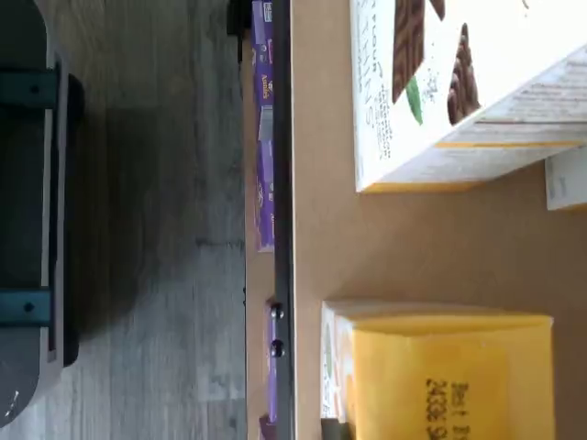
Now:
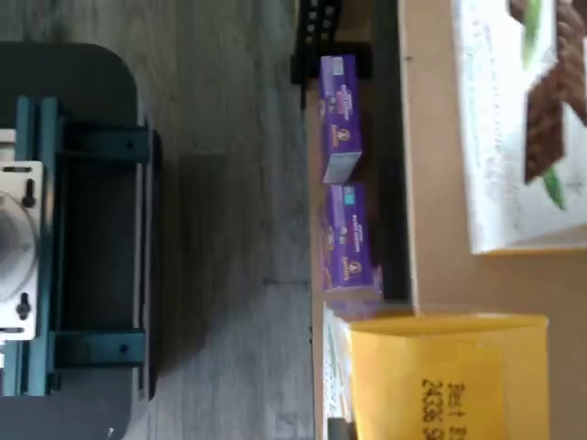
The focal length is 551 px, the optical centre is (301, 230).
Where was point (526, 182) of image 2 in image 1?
[394, 100]
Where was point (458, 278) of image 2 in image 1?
[341, 217]
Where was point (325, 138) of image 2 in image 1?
[256, 90]
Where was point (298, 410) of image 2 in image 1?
[231, 372]
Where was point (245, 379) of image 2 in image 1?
[176, 341]
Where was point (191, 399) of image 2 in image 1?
[119, 362]
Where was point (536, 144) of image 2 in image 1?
[402, 52]
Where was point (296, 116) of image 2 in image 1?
[233, 69]
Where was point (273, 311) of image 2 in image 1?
[207, 272]
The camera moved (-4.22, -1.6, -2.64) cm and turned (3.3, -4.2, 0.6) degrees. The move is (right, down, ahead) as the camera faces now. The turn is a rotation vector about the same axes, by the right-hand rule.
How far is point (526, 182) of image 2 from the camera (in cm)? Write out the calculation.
Match in image 1: (394, 100)
Lens distortion: small
With the camera's turn undone = (394, 100) rotated by (-3.3, 4.2, -0.6) degrees = (434, 130)
Parallax in x = 434 − 526 = -92 px
Pixels from centre = 434 − 301 = 133 px
Depth = (focal length × move right − pixels from centre × move ahead) ÷ parallax = (551 × (-4.22) − 133 × (-2.64)) ÷ (-92) = (-2325.22 − (-351.12)) ÷ (-92) = -1974.1 ÷ (-92) = 21.5 cm
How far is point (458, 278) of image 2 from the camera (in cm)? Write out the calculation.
Match in image 1: (341, 217)
Lens distortion: small
With the camera's turn undone = (341, 217) rotated by (-3.3, 4.2, -0.6) degrees = (382, 248)
Parallax in x = 382 − 458 = -76 px
Pixels from centre = 382 − 301 = 81 px
Depth = (focal length × move right − pixels from centre × move ahead) ÷ parallax = (551 × (-4.22) − 81 × (-2.64)) ÷ (-76) = (-2325.22 − (-213.84)) ÷ (-76) = -2111.38 ÷ (-76) = 27.8 cm
